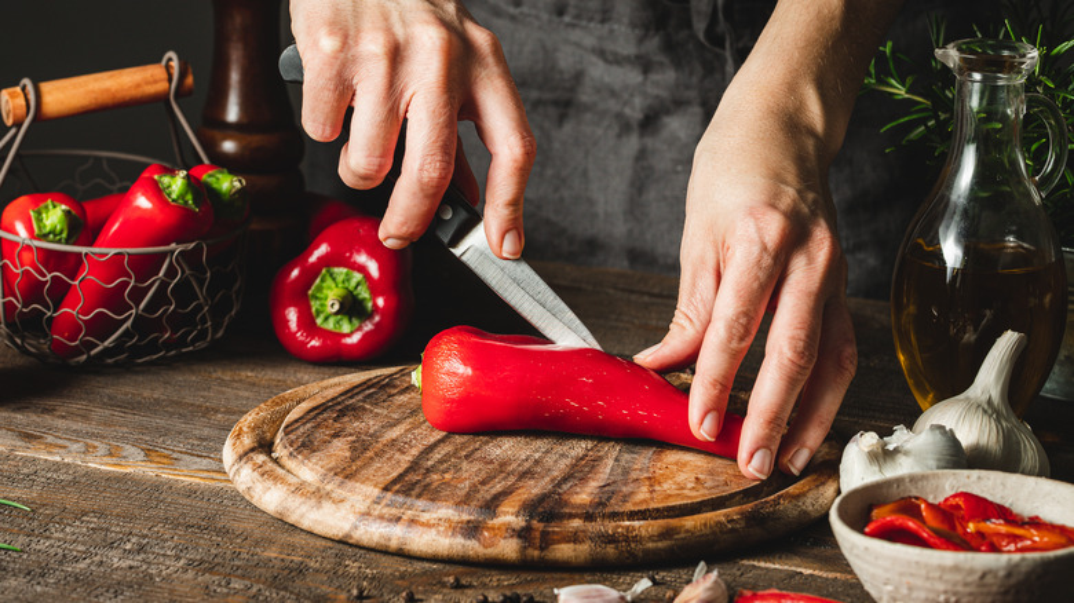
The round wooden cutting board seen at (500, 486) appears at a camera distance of 0.728 metres.
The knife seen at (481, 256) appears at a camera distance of 0.793 metres.
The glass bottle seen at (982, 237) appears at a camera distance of 0.749 metres.
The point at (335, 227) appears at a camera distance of 1.015 metres.
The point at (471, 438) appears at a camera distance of 0.791 metres.
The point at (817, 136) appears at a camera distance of 0.768 metres.
